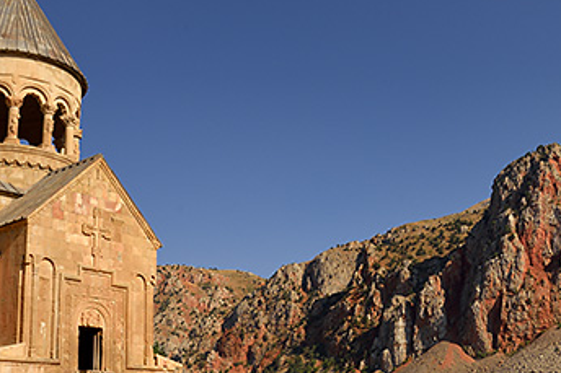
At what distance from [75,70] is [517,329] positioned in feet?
201

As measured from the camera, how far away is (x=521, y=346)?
7901 centimetres

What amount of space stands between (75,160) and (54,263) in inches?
257

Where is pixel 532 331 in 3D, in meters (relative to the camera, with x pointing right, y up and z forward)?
(23.70, -13.71, 79.83)

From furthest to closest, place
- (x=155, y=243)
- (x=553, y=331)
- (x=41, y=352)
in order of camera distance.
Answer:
(x=553, y=331) → (x=155, y=243) → (x=41, y=352)

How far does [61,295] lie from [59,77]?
29.6 ft

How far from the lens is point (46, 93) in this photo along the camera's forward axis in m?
28.4

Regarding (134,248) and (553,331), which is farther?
(553,331)

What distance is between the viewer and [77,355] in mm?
23200

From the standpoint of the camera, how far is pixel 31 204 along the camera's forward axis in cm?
2440

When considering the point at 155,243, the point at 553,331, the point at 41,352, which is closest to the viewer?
the point at 41,352

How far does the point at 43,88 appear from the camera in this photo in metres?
28.4

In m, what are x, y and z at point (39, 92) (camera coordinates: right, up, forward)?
(-8.12, 3.19, 28.28)

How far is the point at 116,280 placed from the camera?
24.9 meters

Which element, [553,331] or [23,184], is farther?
[553,331]

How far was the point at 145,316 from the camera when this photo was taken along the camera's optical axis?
2548cm

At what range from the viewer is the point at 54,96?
2864cm

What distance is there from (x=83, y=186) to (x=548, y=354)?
6022 cm

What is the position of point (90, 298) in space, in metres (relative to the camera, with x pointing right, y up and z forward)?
(-5.53, -3.27, 24.10)

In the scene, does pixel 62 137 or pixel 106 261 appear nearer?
pixel 106 261

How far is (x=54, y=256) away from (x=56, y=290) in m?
0.98

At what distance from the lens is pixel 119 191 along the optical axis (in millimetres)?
25818

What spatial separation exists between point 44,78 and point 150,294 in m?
8.47
